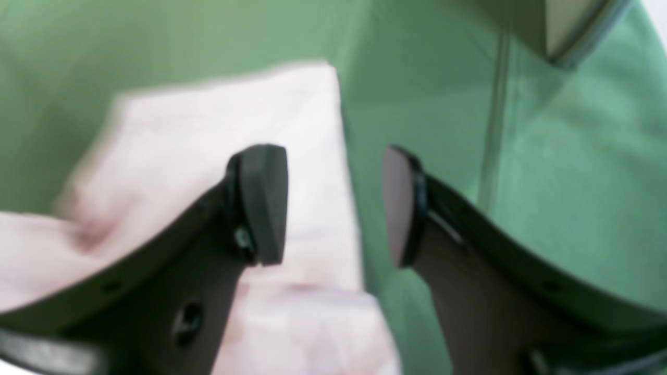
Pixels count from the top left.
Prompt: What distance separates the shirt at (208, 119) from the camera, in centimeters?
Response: about 24.3 cm

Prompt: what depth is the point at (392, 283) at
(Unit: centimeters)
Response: about 18.8 cm

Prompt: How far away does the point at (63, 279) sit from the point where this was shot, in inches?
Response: about 7.7 in

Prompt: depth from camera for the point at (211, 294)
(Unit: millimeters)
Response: about 76 mm

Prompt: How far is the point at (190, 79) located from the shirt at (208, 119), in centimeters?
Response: about 5.0 cm

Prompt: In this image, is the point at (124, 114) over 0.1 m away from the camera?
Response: yes

